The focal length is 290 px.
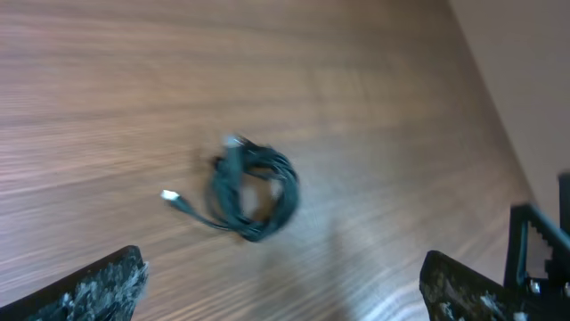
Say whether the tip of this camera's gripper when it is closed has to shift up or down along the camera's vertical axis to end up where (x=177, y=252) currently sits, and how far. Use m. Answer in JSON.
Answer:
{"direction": "down", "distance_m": 0.045}

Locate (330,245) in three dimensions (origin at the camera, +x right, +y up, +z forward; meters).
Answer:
(0.052, -0.097, 0.334)

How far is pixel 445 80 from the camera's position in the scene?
594mm

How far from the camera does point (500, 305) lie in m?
0.063

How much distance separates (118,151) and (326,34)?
333 mm

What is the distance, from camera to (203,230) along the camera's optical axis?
0.872 feet

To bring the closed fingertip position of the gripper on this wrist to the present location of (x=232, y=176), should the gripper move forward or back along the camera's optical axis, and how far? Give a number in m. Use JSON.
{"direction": "forward", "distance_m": 0.175}

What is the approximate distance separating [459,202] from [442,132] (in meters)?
0.130

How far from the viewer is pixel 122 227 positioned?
234 millimetres

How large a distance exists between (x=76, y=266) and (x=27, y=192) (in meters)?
0.065

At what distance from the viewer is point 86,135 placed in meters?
0.238

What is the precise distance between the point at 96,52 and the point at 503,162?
757 millimetres

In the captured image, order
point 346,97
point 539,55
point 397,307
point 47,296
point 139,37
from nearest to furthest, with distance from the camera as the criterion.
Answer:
1. point 47,296
2. point 139,37
3. point 397,307
4. point 346,97
5. point 539,55

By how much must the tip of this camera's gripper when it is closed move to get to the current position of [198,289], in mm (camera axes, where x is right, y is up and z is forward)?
(-75, -77, 155)

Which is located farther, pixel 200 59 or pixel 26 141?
pixel 200 59

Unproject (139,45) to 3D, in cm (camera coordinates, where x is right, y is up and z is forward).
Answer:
(-14.4, 11.4, 28.2)

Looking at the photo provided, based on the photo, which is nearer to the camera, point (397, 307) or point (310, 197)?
point (310, 197)

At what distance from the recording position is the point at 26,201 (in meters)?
0.207

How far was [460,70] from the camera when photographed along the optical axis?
0.645 meters

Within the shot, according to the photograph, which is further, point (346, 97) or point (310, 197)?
point (346, 97)

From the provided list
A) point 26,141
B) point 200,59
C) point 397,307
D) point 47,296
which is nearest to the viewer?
point 47,296

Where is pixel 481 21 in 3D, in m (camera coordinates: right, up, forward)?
(0.480, 0.342, 0.701)

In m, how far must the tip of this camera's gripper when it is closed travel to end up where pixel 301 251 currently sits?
0.227

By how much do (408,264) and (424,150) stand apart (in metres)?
0.196

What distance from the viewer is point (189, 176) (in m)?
0.272

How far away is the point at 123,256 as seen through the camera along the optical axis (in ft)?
0.276

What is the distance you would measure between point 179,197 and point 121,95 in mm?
106
